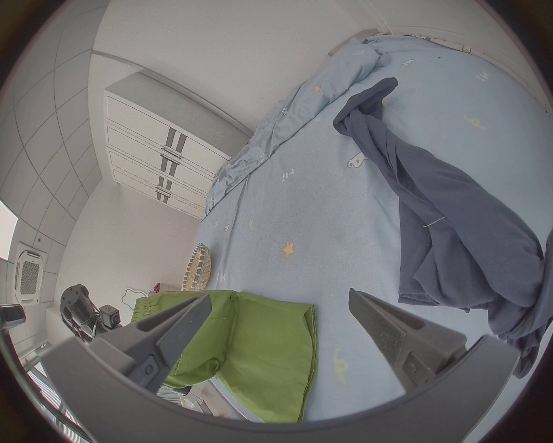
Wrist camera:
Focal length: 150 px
- proximity winner the surface at [191, 119] vs the surface at [393, 202]: The surface at [393, 202]
- the surface at [302, 339] vs the surface at [232, 253] nearer camera: The surface at [302, 339]
- camera-to-surface at [337, 292] distance: 0.20 m
- the surface at [203, 202] z-depth: 2.02 m
- Euclidean the surface at [203, 202]–the surface at [232, 253]: 1.77 m
- measured depth of the surface at [248, 87]: 1.13 m
